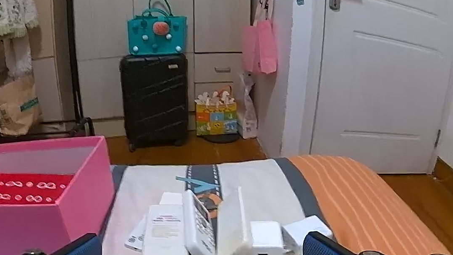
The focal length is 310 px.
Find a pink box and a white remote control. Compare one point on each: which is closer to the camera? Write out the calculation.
Pink box: at (10, 230), depth ≈ 30.4 cm
White remote control: at (164, 251), depth ≈ 34.2 cm
Compare the depths: 30.4 < 34.2
Closer: pink box
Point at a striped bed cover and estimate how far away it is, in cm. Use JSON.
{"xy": [365, 214], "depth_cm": 43.7}
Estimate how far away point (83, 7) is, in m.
1.521
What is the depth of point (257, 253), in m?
0.364
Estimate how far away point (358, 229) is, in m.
0.401
